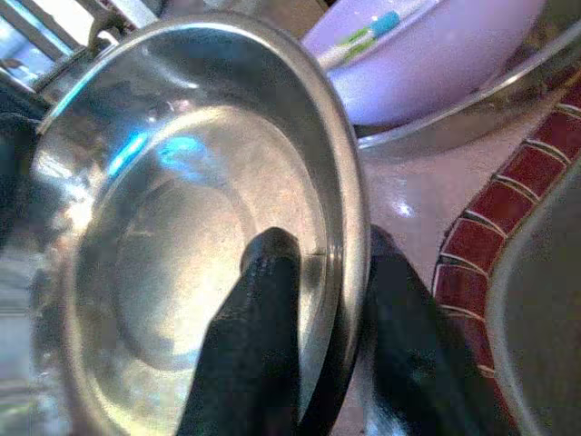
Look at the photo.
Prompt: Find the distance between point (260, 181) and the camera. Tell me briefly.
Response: Estimated at 126 mm.

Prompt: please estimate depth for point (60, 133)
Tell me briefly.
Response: That's 157 mm.

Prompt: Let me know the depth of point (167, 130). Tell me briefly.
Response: Its depth is about 157 mm.

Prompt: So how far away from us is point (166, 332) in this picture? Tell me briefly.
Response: The depth is 135 mm.

